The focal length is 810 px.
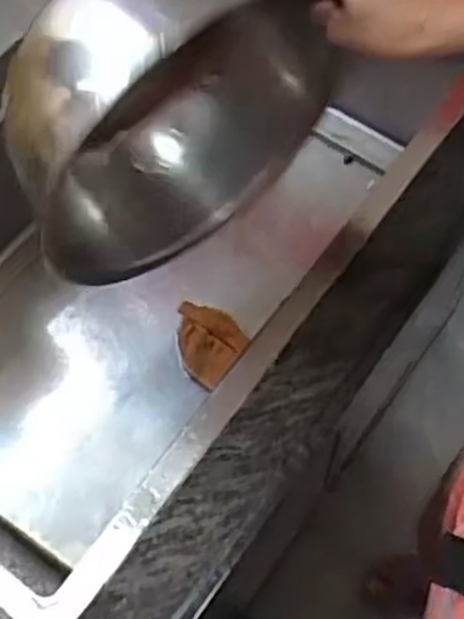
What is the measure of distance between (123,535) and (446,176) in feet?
1.322

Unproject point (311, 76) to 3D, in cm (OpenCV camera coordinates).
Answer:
(6.7, -19.6, 68.2)

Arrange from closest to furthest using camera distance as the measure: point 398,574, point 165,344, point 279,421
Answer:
point 279,421, point 165,344, point 398,574

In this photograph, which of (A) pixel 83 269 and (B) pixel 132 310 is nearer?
(A) pixel 83 269

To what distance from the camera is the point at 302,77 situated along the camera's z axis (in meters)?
0.680

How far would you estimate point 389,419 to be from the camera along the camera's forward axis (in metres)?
1.273

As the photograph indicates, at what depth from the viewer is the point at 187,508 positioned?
1.902ft

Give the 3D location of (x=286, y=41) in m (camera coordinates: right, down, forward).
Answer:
(0.043, -0.209, 0.637)

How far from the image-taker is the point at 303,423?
597 millimetres

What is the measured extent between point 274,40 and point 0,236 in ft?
1.179

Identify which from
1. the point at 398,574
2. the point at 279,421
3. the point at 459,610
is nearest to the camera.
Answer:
the point at 459,610

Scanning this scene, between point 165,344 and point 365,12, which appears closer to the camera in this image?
point 365,12

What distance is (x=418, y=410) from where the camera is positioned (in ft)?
4.192

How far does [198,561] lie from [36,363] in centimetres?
41.1

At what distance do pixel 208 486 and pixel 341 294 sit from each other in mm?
190

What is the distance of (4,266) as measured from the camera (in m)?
0.855

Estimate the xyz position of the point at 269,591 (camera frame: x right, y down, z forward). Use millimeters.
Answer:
(58, 440, 1240)

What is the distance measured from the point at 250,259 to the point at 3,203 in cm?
26.6

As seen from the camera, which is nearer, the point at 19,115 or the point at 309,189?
the point at 19,115

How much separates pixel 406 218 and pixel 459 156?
3.12 inches

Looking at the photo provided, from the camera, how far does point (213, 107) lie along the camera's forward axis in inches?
26.63

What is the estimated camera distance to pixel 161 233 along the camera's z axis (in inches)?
26.66

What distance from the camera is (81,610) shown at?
55.4 cm
